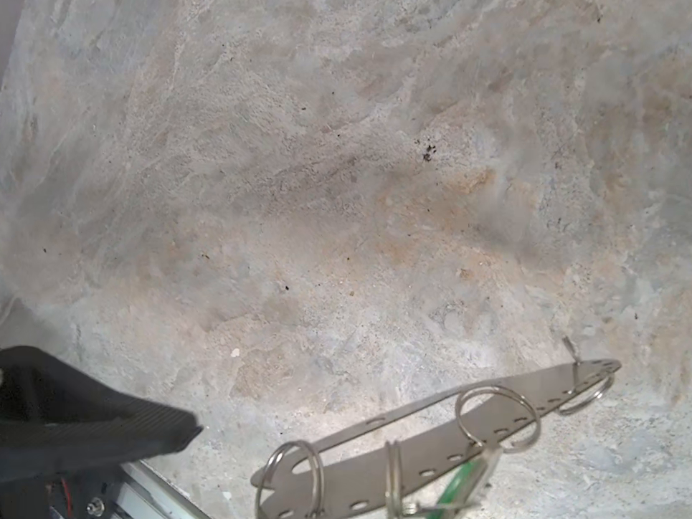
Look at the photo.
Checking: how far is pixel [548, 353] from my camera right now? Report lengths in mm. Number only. 296
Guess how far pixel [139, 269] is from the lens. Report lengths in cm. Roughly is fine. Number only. 47
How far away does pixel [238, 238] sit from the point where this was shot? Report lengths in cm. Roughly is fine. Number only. 42
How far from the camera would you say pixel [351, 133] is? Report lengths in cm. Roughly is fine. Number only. 38
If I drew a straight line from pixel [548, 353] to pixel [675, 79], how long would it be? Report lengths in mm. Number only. 171
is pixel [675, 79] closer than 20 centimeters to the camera no
